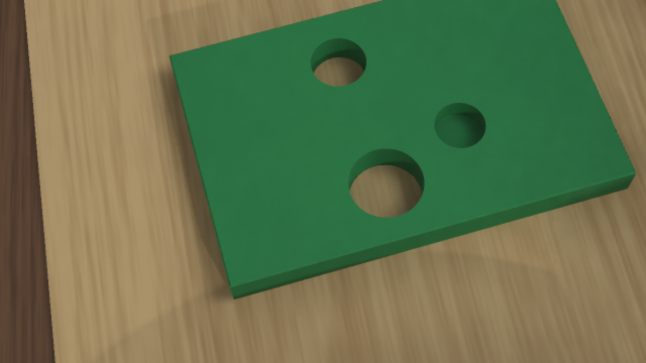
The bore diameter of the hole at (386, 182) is 2.2 centimetres.
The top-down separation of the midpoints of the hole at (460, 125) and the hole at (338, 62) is 4.3 centimetres.
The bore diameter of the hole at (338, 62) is 1.7 centimetres.
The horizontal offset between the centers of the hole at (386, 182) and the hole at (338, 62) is 4.4 centimetres.
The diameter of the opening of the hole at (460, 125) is 1.5 centimetres.
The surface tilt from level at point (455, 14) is 0 degrees.
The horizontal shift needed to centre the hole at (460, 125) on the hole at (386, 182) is 2.9 centimetres.
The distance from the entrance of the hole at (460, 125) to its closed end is 0.7 centimetres.
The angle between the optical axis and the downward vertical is 25 degrees.
